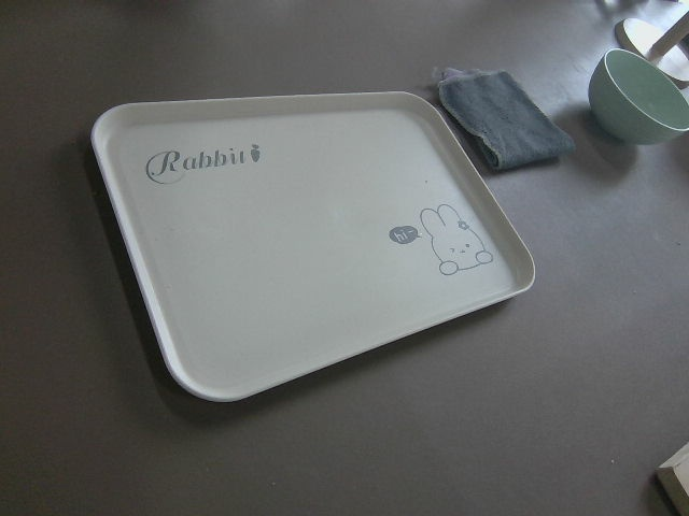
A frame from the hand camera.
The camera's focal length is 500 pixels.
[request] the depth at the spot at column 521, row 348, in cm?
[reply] It's 38.8 cm away.
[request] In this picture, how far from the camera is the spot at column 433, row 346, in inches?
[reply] Estimated at 14.1 in.
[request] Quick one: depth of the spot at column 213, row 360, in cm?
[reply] Looks like 29.1 cm.
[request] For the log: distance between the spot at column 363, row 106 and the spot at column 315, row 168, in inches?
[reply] Estimated: 3.9 in.
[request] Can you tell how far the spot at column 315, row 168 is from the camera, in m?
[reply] 0.400 m.
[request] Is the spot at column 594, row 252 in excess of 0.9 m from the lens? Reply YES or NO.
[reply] NO.
